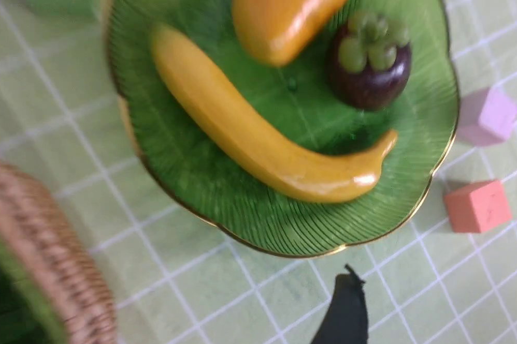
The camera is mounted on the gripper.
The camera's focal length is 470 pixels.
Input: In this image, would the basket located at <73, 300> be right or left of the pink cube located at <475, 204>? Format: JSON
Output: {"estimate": "left"}
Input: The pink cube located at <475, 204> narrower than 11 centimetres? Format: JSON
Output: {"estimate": true}
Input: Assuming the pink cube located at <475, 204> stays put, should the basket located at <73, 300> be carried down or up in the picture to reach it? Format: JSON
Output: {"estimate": "up"}
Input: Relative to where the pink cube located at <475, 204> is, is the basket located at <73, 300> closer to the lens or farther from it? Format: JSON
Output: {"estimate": "closer"}
